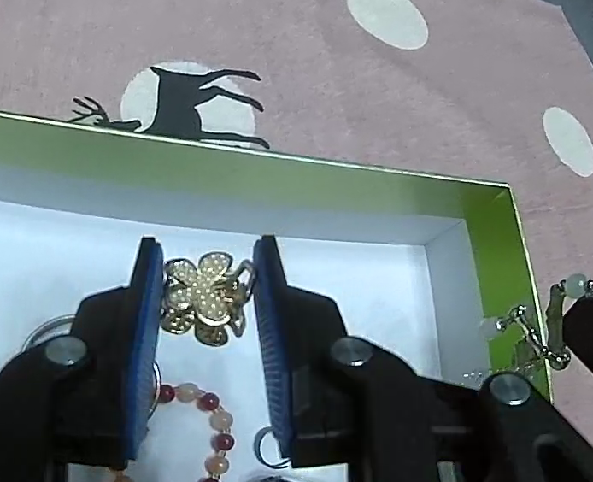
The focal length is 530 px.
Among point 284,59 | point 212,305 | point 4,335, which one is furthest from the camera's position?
point 284,59

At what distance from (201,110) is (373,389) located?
22.2 centimetres

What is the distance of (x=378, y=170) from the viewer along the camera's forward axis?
20.3 centimetres

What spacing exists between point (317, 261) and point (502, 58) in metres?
0.28

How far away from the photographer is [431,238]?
0.916 feet

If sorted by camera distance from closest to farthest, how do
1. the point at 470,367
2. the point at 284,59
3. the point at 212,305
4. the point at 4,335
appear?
the point at 212,305 < the point at 4,335 < the point at 470,367 < the point at 284,59

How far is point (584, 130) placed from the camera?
1.399ft

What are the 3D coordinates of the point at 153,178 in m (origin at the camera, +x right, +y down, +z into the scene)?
(-0.054, -0.023, 0.193)

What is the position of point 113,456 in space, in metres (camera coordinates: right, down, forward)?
(-0.025, 0.034, 0.071)

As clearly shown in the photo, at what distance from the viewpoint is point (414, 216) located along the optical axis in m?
0.25

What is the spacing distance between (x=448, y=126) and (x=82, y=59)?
24.0cm

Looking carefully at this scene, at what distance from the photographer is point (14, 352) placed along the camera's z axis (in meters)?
0.19

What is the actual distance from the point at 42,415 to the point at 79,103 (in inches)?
8.45

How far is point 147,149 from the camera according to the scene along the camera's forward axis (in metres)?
0.17

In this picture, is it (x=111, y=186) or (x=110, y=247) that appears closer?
(x=111, y=186)

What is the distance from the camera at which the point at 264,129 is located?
0.28 m

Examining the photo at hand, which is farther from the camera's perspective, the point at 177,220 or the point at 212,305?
the point at 177,220

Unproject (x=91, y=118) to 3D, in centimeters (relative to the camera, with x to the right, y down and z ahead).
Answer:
(-10.2, -5.9, 24.3)

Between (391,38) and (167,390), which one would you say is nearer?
(167,390)

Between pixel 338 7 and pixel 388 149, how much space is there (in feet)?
0.38

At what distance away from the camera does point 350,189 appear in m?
0.21

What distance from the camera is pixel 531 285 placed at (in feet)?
0.71

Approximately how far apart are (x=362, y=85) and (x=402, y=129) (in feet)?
0.12
